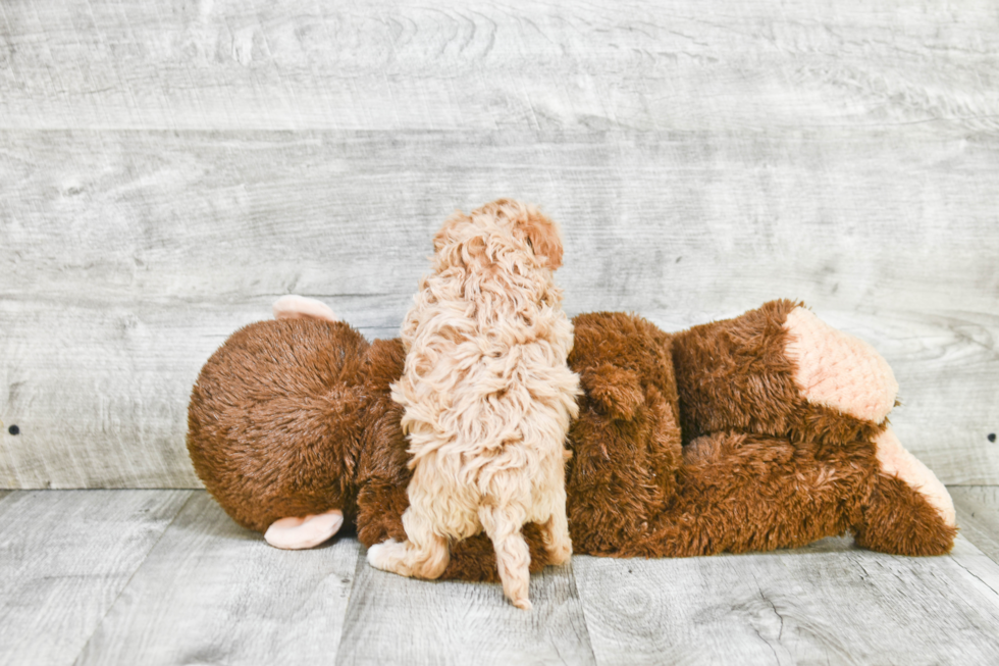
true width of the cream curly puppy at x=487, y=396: 134 millimetres
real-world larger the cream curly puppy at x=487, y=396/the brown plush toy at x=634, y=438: the brown plush toy
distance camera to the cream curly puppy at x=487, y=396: 737 millimetres
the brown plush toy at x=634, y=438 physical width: 187 millimetres
